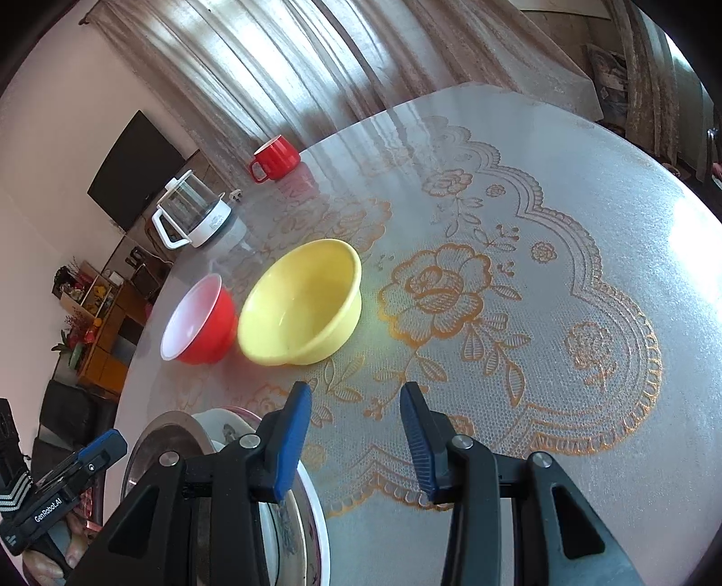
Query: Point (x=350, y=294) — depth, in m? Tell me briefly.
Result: Around 0.180m.
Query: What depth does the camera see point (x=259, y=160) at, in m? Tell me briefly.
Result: 0.540m or so.
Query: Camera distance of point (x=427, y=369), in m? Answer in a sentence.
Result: It's roughly 0.169m from the lens.
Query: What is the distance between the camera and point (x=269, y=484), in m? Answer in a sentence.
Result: Its depth is about 0.063m.
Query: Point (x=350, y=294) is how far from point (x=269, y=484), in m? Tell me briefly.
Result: About 0.132m apart.
